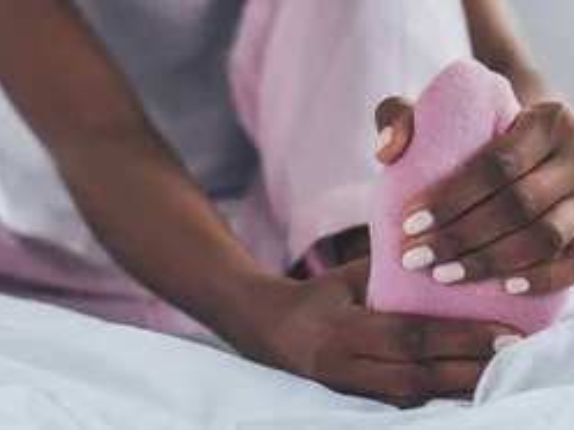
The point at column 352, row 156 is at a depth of 1.70 metres.
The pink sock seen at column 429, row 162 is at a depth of 1.45 metres.
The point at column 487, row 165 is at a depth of 1.46 metres.
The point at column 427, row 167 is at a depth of 1.45 metres.
